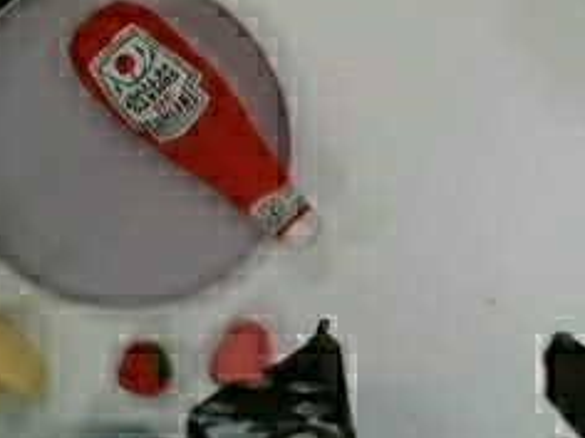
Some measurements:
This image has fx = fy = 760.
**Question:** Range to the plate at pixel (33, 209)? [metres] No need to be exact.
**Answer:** 0.55 metres

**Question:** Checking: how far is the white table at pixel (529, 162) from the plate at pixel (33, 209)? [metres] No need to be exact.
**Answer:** 0.36 metres

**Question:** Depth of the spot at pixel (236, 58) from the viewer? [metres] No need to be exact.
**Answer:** 0.55 metres

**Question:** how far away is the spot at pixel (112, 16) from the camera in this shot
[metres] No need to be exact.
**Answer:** 0.51 metres

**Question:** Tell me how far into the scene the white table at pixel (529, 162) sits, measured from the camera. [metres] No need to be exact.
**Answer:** 0.57 metres

